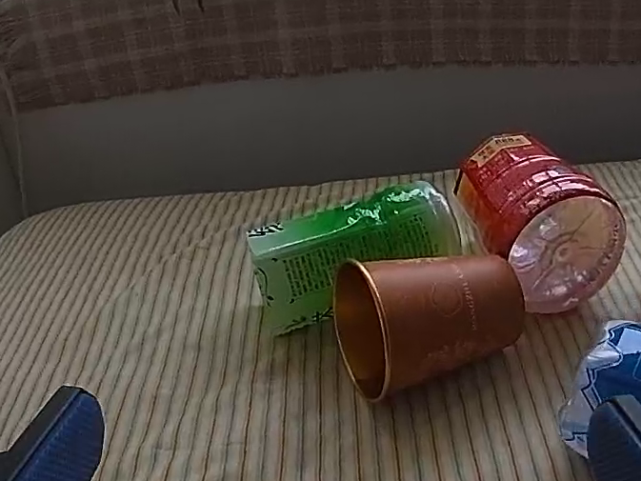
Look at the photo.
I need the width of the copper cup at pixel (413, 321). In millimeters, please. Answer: Something like 56 millimeters.
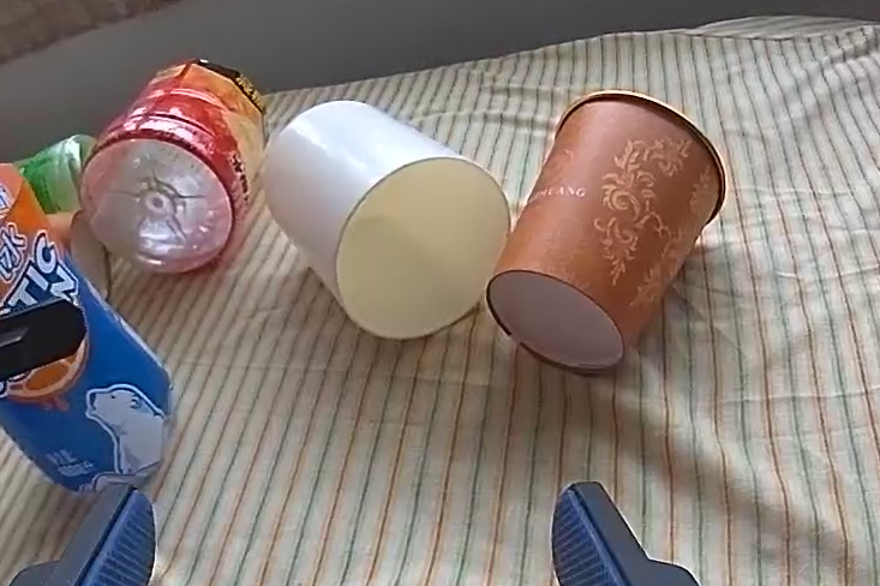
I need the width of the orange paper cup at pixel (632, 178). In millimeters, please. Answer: Something like 56 millimeters.
